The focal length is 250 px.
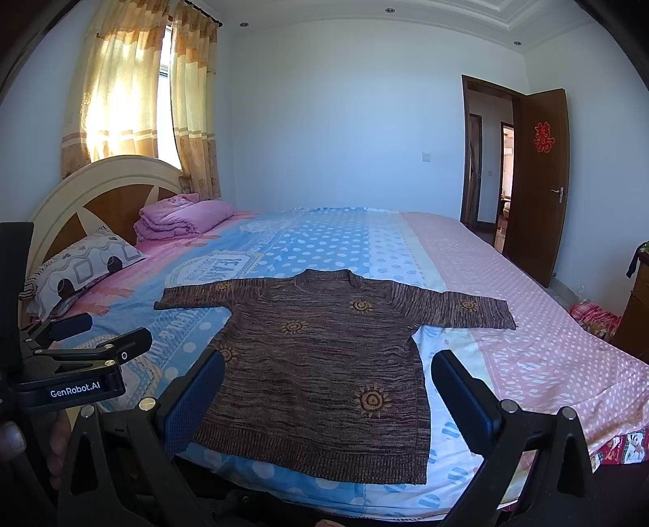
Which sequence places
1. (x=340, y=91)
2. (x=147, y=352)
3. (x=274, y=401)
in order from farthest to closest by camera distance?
(x=340, y=91), (x=147, y=352), (x=274, y=401)

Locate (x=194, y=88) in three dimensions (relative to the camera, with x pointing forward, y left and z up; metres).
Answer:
(1.324, 1.044, 1.505)

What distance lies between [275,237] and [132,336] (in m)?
0.96

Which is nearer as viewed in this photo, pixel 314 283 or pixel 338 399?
pixel 338 399

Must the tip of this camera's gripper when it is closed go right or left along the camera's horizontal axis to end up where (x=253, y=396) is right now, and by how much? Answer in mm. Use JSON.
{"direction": "left", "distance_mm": 113}

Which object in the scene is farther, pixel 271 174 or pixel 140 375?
pixel 271 174

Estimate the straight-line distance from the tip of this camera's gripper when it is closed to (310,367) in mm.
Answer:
286

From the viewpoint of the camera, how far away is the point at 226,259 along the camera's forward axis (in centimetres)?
84.9

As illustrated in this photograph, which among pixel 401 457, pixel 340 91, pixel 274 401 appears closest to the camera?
pixel 401 457

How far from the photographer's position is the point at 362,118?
6.891ft

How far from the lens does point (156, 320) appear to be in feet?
1.63

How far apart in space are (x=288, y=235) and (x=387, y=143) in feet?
5.86

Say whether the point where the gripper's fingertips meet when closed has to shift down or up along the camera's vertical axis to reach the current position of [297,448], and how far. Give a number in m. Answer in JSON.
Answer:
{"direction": "down", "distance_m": 0.189}

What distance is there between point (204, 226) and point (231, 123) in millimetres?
1800

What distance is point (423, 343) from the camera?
436mm

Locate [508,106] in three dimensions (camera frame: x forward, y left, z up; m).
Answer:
(2.728, -3.242, 3.092)

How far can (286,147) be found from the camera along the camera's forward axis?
2.32 m

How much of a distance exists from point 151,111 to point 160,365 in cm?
165.3

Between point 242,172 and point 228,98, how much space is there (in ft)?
3.04

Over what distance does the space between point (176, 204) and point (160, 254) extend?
589mm

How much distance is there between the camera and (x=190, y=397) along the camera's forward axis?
7.9 cm

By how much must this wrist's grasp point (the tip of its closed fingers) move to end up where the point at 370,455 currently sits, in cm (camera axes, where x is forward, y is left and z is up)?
(13.2, -5.5, -19.2)

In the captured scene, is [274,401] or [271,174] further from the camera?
[271,174]

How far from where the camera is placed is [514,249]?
2344mm

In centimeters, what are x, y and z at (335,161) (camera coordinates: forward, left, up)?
(233.1, -8.2, 119.1)

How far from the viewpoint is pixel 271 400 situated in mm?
335

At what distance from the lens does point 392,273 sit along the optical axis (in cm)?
71.9
